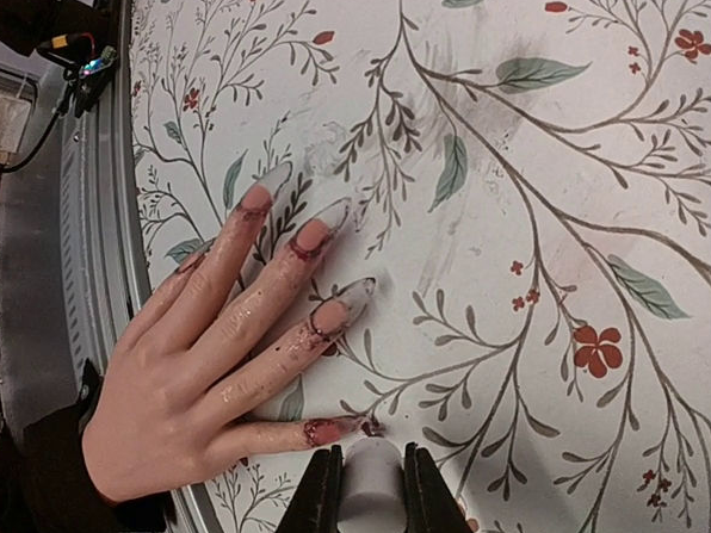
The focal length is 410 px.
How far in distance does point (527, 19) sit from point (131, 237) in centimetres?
24.3

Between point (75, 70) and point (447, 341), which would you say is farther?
point (75, 70)

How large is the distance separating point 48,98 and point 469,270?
0.625 m

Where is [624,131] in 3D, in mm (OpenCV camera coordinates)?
(80, -40, 98)

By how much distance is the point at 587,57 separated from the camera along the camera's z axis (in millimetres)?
104

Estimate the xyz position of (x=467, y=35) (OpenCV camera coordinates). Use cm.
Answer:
(4.0, -8.4, 12.7)

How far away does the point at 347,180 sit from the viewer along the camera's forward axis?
147 mm

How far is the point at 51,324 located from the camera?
11.96 inches

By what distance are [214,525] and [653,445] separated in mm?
195

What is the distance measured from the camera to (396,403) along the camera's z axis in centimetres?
12.8

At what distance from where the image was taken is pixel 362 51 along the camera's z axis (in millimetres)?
150

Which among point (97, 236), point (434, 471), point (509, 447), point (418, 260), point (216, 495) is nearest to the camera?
point (434, 471)

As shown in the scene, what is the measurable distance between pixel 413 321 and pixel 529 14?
115 millimetres

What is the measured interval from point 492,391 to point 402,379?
0.097 feet

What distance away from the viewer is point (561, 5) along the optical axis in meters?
0.109

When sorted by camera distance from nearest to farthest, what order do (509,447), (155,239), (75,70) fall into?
(509,447)
(155,239)
(75,70)

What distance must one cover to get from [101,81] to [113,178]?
0.119 meters

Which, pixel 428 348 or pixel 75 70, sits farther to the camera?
pixel 75 70

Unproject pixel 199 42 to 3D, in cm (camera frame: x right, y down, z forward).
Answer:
(-10.0, -14.2, 21.9)

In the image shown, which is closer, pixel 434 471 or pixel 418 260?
pixel 434 471

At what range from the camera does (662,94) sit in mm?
91

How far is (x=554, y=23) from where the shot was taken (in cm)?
11.0

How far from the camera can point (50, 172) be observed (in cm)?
35.5
